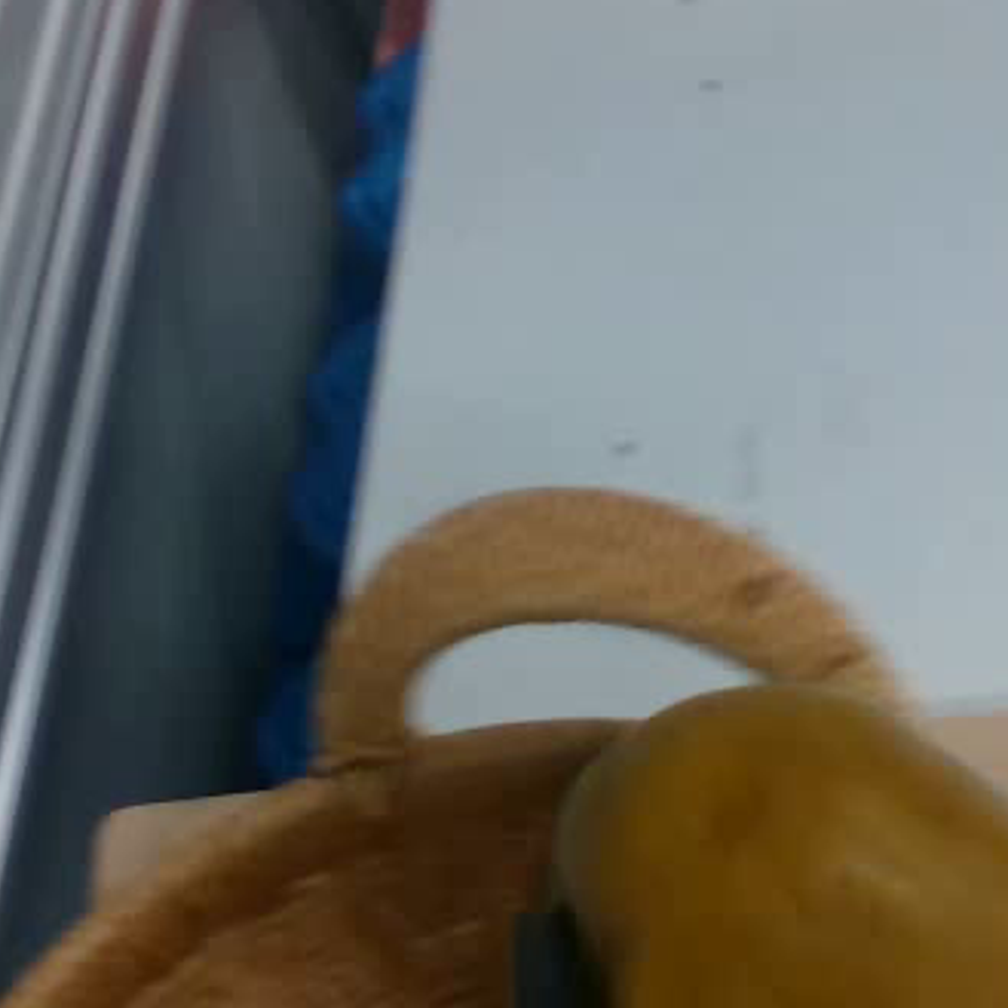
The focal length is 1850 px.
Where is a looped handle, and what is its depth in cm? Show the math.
Position in the image: (519, 559)
Edges: (329, 642), (812, 582)
Size in the image = sqrt((812 - 329)^2 + (642 - 582)^2) = 487 px
True size: about 8.4 cm
Depth = focal length * true size / size in the image = 1850 * 8.4 / 487 = 31.9 cm
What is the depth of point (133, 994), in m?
0.348
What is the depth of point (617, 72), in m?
0.512
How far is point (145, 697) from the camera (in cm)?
71.6
